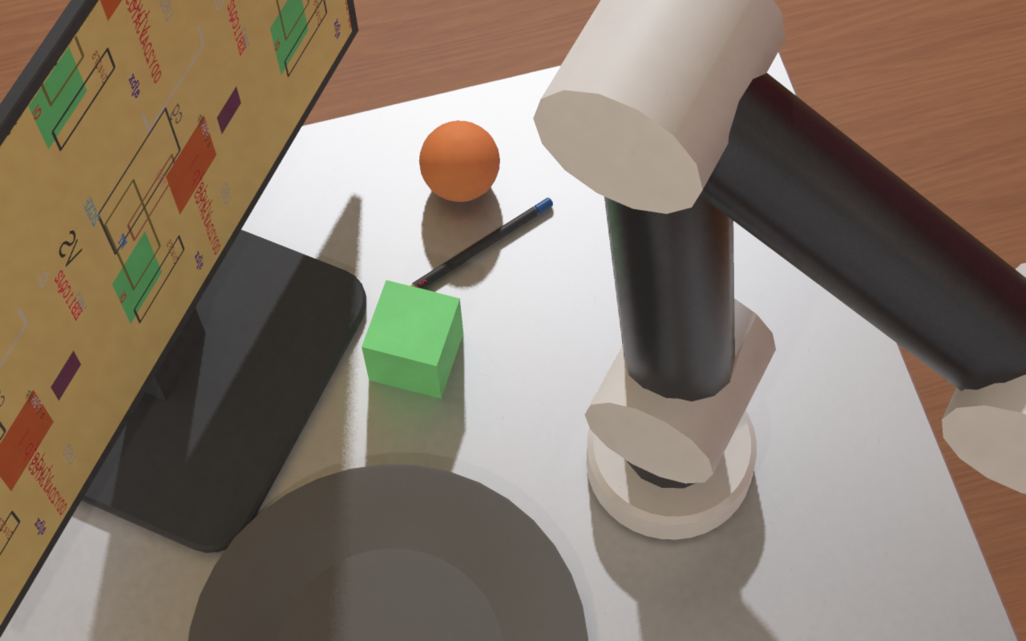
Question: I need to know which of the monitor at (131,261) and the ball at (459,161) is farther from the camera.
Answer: The ball

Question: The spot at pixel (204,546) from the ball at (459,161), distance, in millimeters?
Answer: About 310 mm

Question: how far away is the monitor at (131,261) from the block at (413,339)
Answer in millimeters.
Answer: About 208 mm

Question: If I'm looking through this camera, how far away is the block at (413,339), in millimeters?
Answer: About 1173 mm

